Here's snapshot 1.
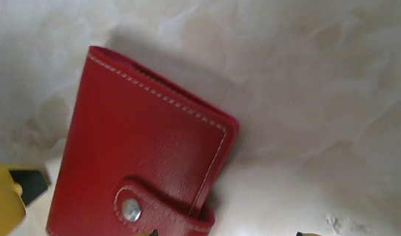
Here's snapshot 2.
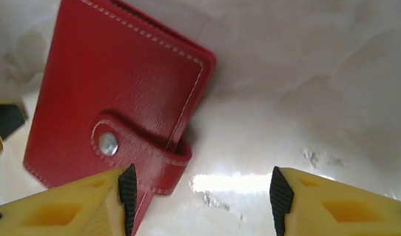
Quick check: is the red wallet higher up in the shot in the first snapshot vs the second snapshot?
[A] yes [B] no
B
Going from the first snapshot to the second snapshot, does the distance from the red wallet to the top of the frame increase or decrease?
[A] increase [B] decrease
B
